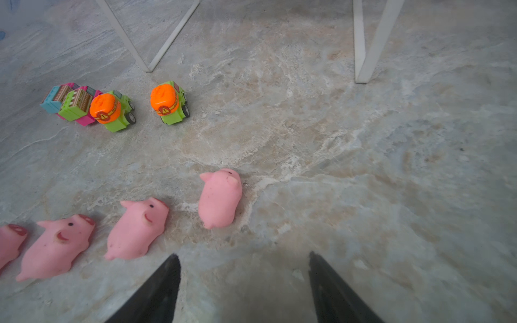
Query: Moving a pointer leftward across the image, is the pink pig at (x=221, y=194) reached after the soft pink pig-shaped toy at (x=140, y=224)?
Result: No
Query: A tray lid slides in from the camera's right side. Which is hidden first: the soft pink pig-shaped toy at (x=140, y=224) or the pink pig at (x=221, y=194)?
Result: The pink pig
